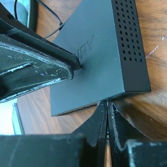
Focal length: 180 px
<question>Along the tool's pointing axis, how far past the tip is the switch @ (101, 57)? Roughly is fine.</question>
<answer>2 cm</answer>
